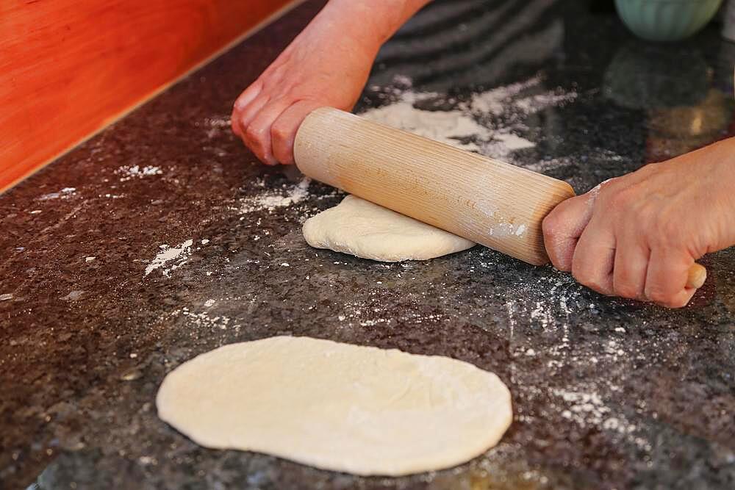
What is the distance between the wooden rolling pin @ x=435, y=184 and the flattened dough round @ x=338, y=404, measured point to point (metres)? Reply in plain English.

Approximately 0.230 m.

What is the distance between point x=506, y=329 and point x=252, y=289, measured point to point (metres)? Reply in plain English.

Approximately 0.201 m.

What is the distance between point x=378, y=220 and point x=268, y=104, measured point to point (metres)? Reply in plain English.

Approximately 0.184 m.

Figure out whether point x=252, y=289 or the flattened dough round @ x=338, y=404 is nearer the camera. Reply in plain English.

Going with the flattened dough round @ x=338, y=404.

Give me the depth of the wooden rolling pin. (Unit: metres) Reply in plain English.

I'd say 0.927 m.

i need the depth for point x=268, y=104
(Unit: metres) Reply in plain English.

1.080 m or so.

